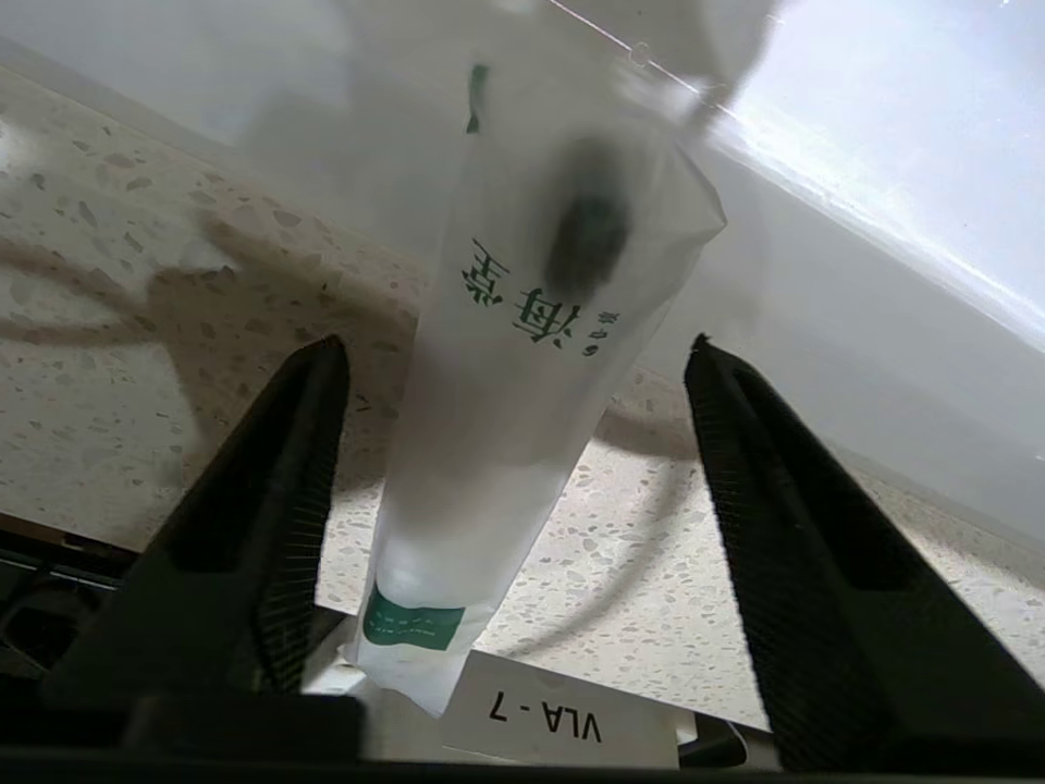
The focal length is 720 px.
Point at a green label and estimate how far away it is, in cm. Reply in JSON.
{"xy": [419, 627], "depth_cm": 19.1}
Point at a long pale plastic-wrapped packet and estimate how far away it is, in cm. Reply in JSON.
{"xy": [584, 221], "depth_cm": 9.3}
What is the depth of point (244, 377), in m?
0.142
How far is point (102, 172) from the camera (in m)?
0.110
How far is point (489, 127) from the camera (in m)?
0.095
